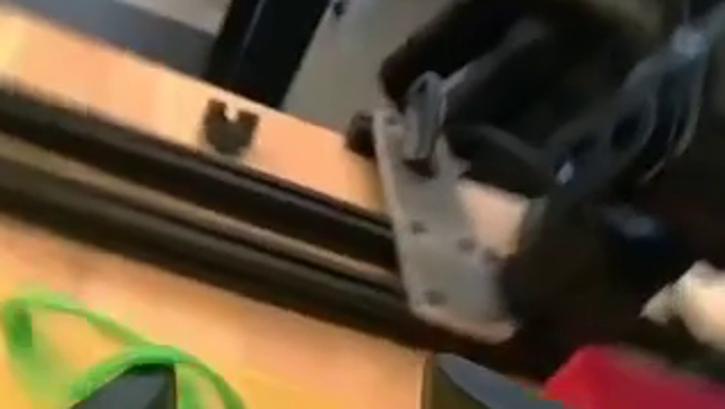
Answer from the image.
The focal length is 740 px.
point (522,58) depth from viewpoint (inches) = 46.2
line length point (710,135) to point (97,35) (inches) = 87.5
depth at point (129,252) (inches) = 12.0
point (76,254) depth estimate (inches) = 11.5
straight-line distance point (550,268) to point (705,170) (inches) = 3.1
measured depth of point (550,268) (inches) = 14.0
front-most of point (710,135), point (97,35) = point (710,135)
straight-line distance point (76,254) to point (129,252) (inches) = 0.9
